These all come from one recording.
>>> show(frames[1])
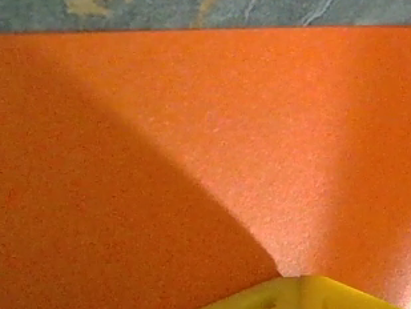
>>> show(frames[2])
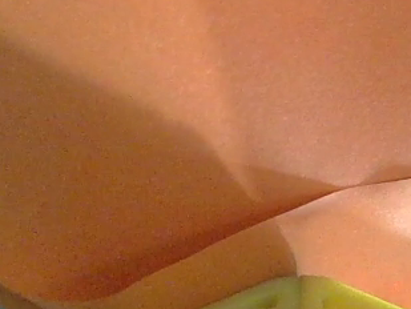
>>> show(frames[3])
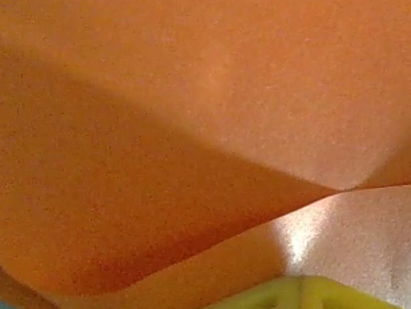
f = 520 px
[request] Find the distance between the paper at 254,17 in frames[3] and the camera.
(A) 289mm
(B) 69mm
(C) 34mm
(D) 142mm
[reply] B
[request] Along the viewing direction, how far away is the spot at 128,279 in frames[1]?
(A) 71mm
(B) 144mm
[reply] A
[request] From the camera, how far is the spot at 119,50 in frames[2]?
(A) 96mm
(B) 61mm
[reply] B
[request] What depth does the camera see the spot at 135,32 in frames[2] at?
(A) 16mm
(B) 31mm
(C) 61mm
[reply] C
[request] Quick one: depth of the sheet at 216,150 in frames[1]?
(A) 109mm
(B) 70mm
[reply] B
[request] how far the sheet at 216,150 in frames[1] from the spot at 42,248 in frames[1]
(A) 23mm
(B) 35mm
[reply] A
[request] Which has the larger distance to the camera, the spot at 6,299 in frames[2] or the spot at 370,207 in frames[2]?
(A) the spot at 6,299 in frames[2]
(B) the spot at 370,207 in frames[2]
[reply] B
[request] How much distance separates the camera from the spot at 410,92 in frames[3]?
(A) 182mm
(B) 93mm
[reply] B
